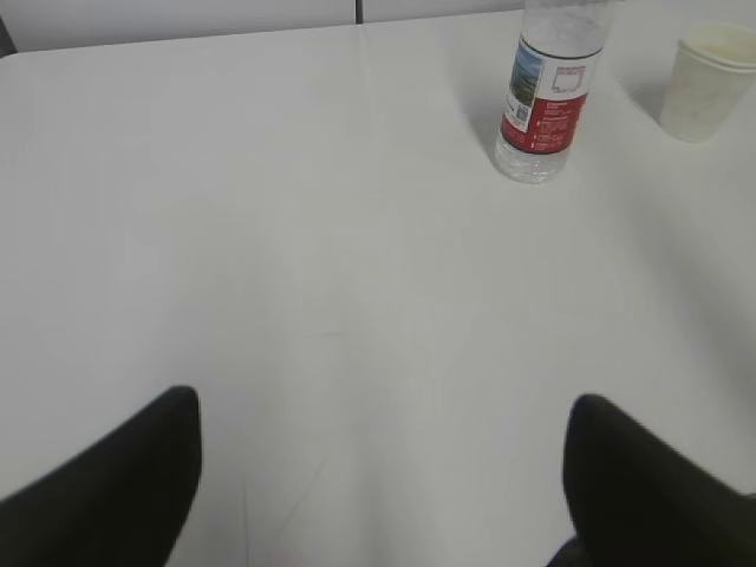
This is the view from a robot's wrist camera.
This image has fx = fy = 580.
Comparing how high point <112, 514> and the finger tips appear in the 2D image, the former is lower.
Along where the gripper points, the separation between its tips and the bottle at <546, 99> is 14.2 in.
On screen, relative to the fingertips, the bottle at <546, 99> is higher.
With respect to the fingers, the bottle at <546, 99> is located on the right.
